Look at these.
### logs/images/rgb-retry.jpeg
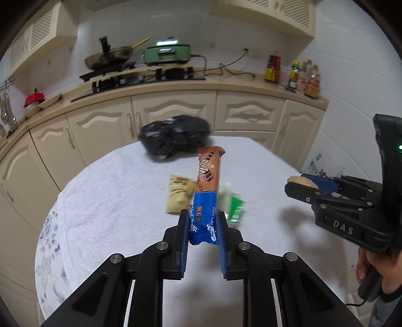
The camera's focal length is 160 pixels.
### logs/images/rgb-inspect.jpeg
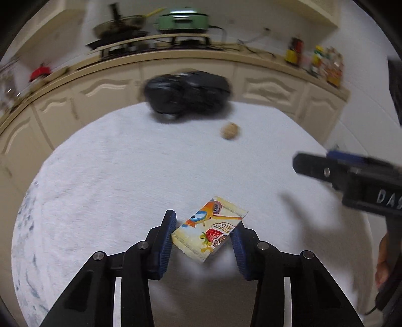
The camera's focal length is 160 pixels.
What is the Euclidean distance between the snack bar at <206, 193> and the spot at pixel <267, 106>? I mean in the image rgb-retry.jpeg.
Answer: 81.9 cm
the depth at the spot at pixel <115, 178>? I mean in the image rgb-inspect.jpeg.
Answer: 17.7 cm
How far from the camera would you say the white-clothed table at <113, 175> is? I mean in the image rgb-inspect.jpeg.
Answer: 18.0 cm
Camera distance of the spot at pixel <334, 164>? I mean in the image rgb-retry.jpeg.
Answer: 77.9 cm
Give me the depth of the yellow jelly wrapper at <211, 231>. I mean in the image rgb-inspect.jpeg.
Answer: 10.2 cm
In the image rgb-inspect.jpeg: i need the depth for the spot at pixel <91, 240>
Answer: 12.6 cm
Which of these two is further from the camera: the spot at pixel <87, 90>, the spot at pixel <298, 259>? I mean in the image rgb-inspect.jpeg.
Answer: the spot at pixel <87, 90>
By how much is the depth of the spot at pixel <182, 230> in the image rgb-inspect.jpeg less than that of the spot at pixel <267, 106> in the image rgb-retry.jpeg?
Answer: 65.3 cm
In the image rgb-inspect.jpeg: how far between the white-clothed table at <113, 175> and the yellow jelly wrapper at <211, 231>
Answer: 14.6 cm
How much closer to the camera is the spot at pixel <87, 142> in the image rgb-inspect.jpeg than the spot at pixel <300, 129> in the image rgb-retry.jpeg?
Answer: 63.0 cm
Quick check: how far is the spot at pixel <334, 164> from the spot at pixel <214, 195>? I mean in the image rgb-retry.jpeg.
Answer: 111.8 cm
